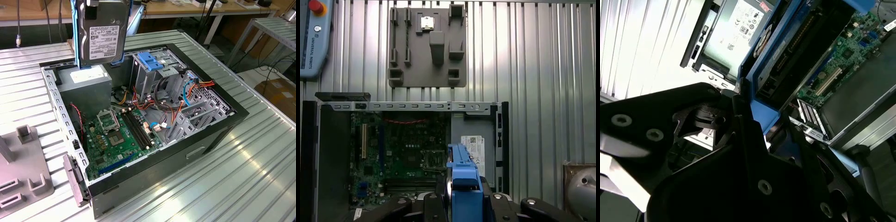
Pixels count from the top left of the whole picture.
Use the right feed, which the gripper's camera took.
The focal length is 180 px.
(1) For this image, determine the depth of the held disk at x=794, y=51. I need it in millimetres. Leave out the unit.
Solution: 120
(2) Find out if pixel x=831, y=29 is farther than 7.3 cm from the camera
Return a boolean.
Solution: true
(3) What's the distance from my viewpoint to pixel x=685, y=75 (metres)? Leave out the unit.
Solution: 0.510
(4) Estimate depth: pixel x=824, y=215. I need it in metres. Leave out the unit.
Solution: 0.068
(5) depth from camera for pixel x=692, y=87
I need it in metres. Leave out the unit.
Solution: 0.102
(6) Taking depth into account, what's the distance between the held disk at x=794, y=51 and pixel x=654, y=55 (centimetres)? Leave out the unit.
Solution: 47.3
